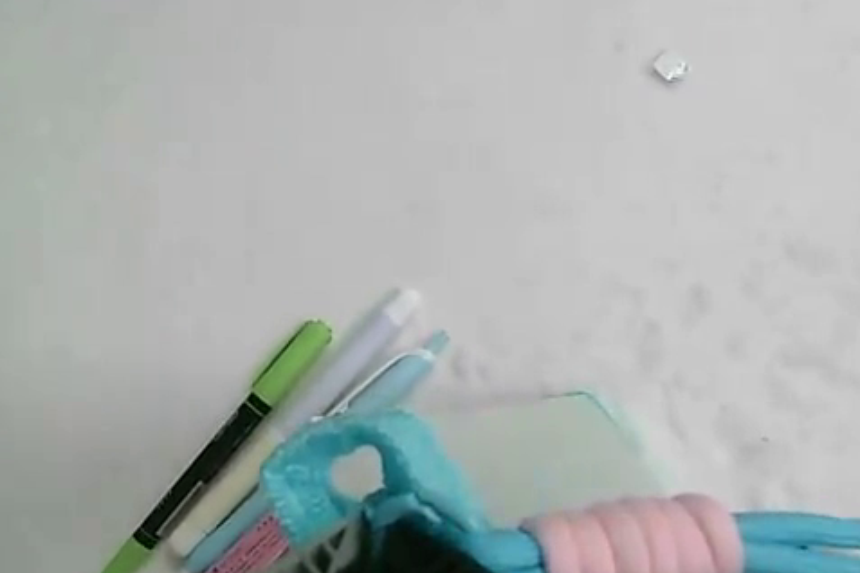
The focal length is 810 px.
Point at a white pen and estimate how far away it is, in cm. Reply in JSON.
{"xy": [379, 327], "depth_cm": 31.9}
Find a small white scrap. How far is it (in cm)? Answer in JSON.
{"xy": [673, 67], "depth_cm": 32.3}
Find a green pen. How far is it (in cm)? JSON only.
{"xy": [307, 345], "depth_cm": 31.8}
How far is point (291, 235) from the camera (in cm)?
33.5
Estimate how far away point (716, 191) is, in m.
0.32
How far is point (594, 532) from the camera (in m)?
0.12
